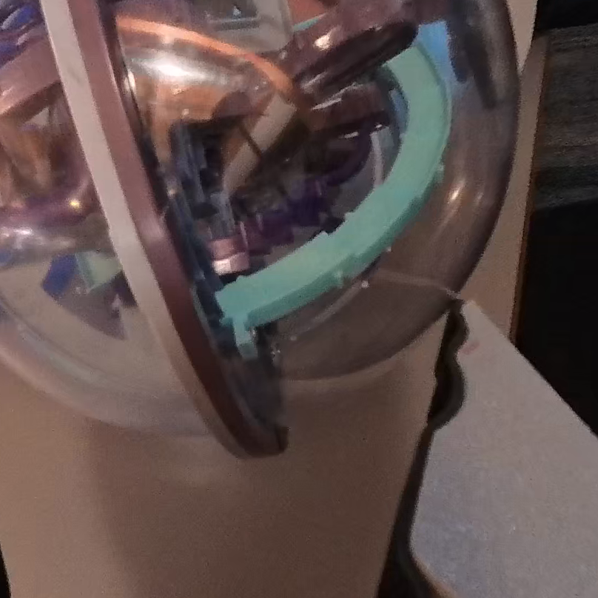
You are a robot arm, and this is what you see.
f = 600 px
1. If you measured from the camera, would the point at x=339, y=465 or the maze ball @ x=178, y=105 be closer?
maze ball @ x=178, y=105
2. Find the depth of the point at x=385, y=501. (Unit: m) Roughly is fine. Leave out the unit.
0.21
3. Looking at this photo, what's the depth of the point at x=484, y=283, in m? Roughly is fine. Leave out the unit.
0.26
